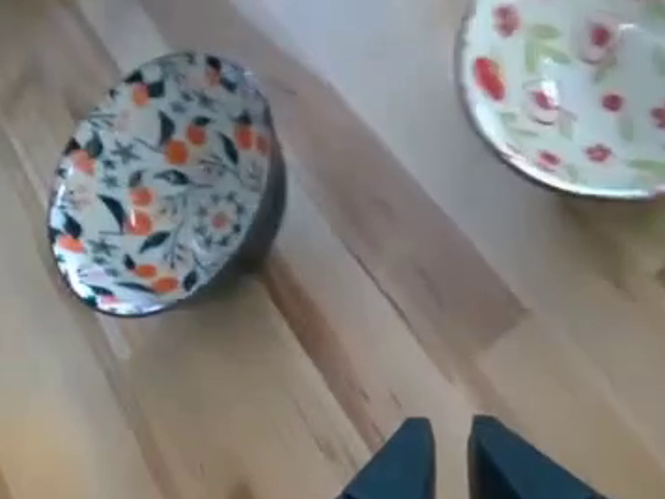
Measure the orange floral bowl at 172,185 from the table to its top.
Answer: It stands 5.0 centimeters high.
